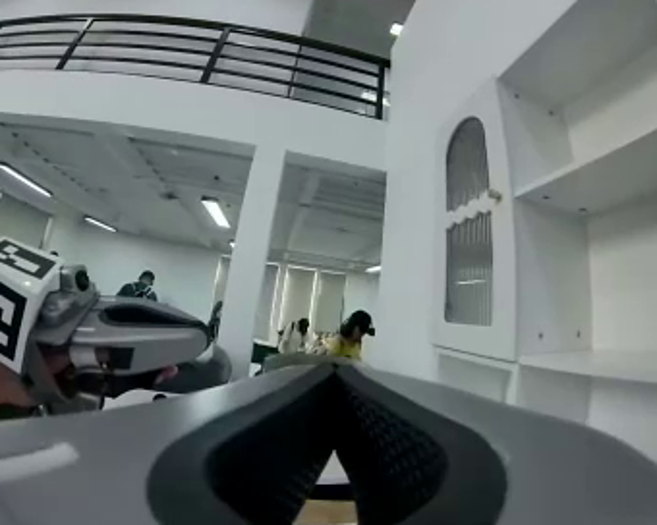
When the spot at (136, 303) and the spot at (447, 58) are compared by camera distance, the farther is the spot at (447, 58).
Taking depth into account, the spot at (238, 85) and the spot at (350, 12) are 1.86 m apart.
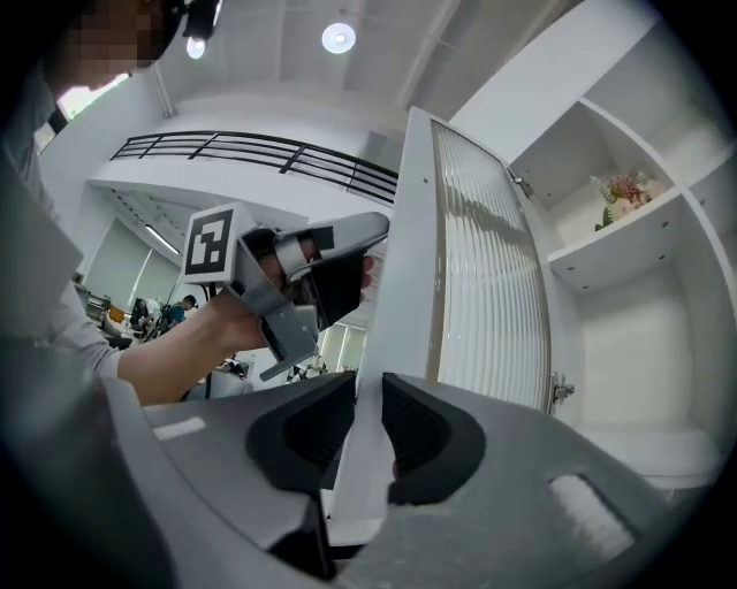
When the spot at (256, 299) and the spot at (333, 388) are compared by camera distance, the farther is the spot at (256, 299).
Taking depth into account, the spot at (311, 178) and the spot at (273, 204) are 0.75 m apart.
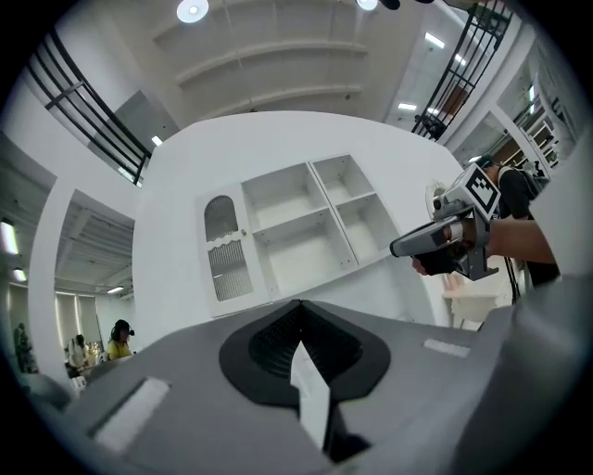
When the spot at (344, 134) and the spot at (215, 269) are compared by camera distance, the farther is the spot at (344, 134).
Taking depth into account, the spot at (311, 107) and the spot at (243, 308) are 4.65 m apart.
